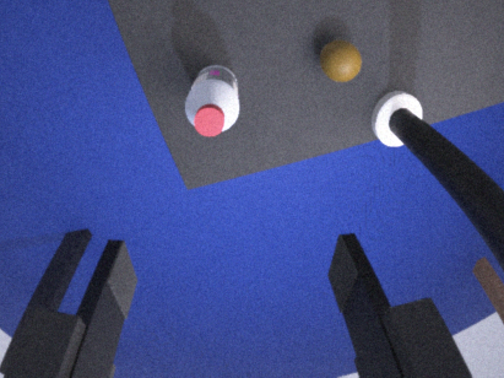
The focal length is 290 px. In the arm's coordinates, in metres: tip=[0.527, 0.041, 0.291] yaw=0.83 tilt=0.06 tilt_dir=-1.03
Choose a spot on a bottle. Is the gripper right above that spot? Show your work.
Bottle: at (212, 101)
Going straight down, the gripper lands at: (231, 93)
Gap right in the image ≈ -0.019 m
Gap up in the image ≈ -0.001 m
Image right, in the arm's axes = (cos(yaw), sin(yaw)) = (cos(0.83), sin(0.83)) = (0.675, 0.738)
Image up, in the arm's axes = (-sin(yaw), cos(yaw)) = (-0.738, 0.675)
Move = gap right * image right + gap up * image up = -0.019 * (0.675, 0.738) + (-0.001) * (-0.738, 0.675) = (-0.012, -0.015) m
New position = tip + move = (0.527, 0.041) + (-0.012, -0.015) = (0.515, 0.026) m
Length of the move = sqrt((-0.012)^2 + (-0.015)^2) = 0.019 m
Lined up (within 0.02 m)? 0.019 < 0.02, so yes
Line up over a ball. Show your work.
Ball: at (340, 60)
Going straight down, the gripper lands at: (231, 93)
Gap right in the image ≈ 0.135 m
Gap up in the image ≈ 0.031 m
Image right, in the arm's axes = (cos(yaw), sin(yaw)) = (cos(0.83), sin(0.83)) = (0.675, 0.738)
Image up, in the arm's axes = (-sin(yaw), cos(yaw)) = (-0.738, 0.675)
Move = gap right * image right + gap up * image up = 0.135 * (0.675, 0.738) + 0.031 * (-0.738, 0.675) = (0.068, 0.121) m
New position = tip + move = (0.527, 0.041) + (0.068, 0.121) = (0.595, 0.162) m
Length of the move = sqrt(0.068^2 + 0.121^2) = 0.139 m
Already lined up (within 0.02 m)? 0.139 >= 0.02, so no
